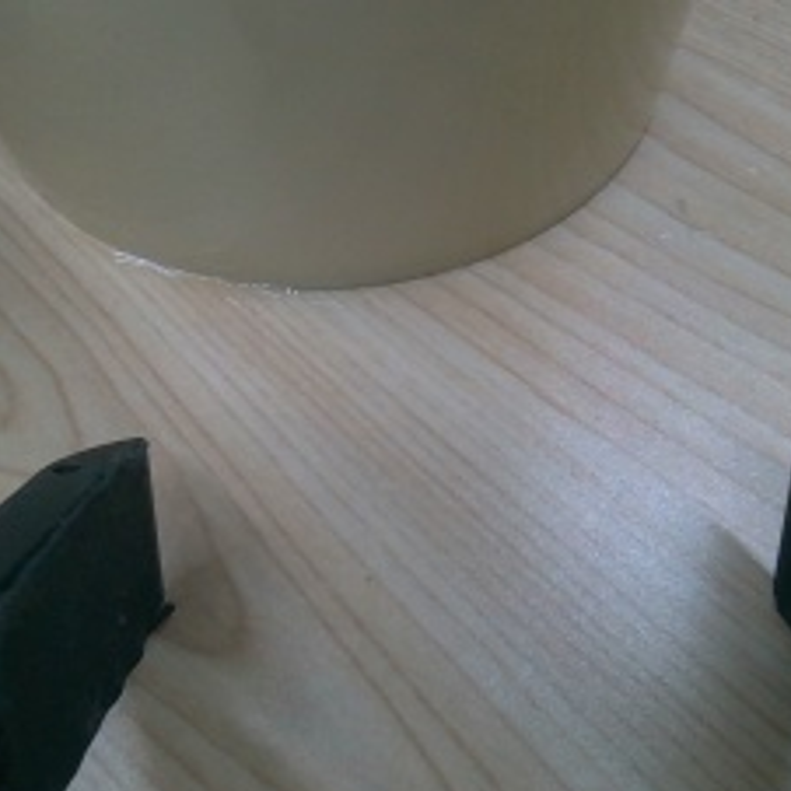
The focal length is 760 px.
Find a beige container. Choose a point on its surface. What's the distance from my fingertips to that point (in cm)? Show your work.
Where the fingertips would meet: pixel (461, 464), depth: about 11.2 cm
Beige container: pixel (316, 145), depth: about 9.8 cm
Forward = object depth - fingertip depth = 9.8 - 11.2 = -1.4 cm
Right of the fingertips: about -2.0 cm
Down from the fingertips: about -4.2 cm
Distance = sqrt(forward^2 + right^2 + down^2) = sqrt((-1.4)^2 + (-2.0)^2 + (-4.2)^2) = 4.9 cm
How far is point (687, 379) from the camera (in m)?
0.116
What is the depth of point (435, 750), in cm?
9.1
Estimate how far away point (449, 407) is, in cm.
11.4
